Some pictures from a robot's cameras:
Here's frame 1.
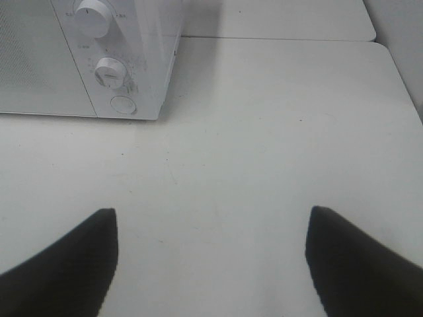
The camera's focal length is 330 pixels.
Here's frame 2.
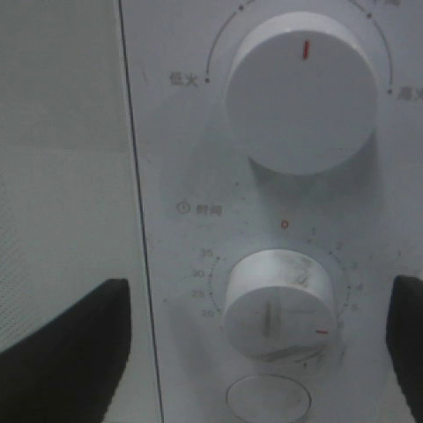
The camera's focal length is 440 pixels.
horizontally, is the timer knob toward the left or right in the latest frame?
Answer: right
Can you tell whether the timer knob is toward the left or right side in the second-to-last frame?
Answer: left
